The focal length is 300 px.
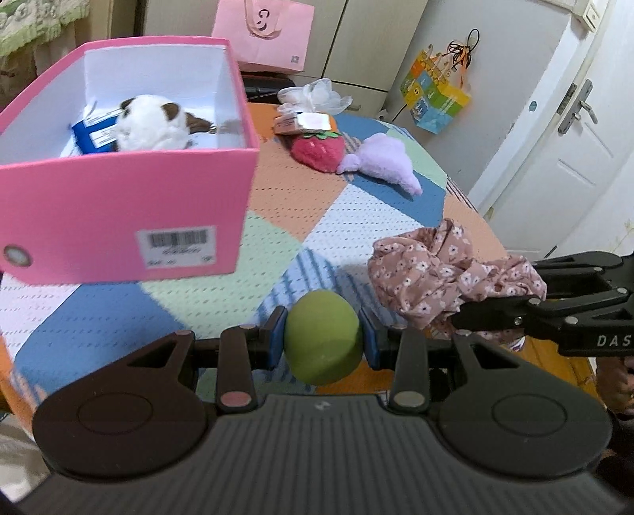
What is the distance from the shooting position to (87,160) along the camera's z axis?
0.105 meters

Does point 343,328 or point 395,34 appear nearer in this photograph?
point 343,328

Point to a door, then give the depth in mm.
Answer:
(563,151), 742 mm

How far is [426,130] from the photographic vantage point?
3.416 ft

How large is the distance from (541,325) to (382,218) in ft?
0.744

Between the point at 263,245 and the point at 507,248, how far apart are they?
4.285 ft

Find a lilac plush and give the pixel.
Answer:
(386, 161)

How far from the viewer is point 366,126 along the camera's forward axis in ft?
1.615

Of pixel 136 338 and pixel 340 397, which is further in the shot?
pixel 136 338

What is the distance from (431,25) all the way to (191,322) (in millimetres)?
1351

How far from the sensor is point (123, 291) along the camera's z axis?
17.9 cm

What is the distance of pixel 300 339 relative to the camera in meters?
0.125

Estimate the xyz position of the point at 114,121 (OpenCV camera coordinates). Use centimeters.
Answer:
(-24.5, -14.6, 26.6)

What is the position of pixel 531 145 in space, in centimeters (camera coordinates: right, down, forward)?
(67.9, -31.7, 73.6)

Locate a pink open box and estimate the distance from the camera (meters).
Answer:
(127, 206), 0.136 meters

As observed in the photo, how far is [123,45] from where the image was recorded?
0.248 m

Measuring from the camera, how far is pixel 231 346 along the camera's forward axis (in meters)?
0.089

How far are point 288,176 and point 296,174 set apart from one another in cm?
1.1

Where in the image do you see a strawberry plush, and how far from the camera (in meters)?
[319, 149], 0.329 meters

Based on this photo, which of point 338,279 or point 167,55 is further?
point 167,55

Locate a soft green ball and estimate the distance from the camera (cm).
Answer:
[322,337], 12.2 cm

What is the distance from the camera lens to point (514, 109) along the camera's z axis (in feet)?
2.192

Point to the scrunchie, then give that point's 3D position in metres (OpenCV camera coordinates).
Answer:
(440, 273), at (0.064, 0.016, 0.148)
